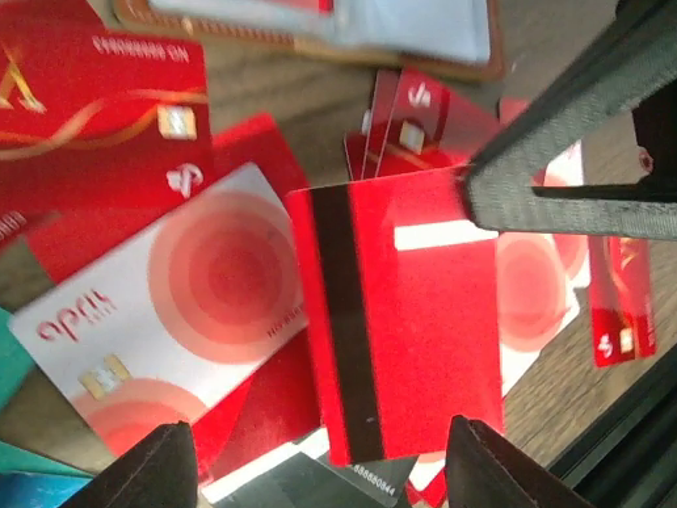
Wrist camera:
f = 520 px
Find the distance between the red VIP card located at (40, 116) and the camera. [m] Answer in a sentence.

From the viewpoint of this photo, the red VIP card located at (40, 116) is 0.139 metres away.

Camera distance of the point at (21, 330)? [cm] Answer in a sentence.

Along the camera's viewing axis, the point at (21, 330) is 13.2 centimetres out.

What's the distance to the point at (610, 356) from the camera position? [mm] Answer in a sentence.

The point at (610, 356) has a depth from the camera of 258 millimetres.

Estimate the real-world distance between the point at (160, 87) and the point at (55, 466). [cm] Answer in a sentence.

A string stretched from the point at (160, 87) to the point at (55, 466) would measure 11.3 centimetres.

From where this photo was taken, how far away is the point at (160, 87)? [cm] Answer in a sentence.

The distance from the camera to the point at (160, 87) is 15.6 centimetres.

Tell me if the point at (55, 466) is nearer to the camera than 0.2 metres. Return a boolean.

true

